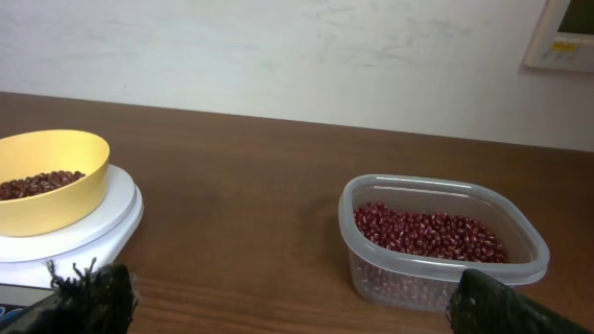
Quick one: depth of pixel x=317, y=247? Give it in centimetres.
~34.9 cm

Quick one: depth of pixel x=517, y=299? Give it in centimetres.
~7.3 cm

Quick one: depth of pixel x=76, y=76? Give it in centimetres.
~61.3 cm

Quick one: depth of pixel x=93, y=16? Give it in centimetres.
~55.7 cm

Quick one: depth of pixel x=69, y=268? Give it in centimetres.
~27.3 cm

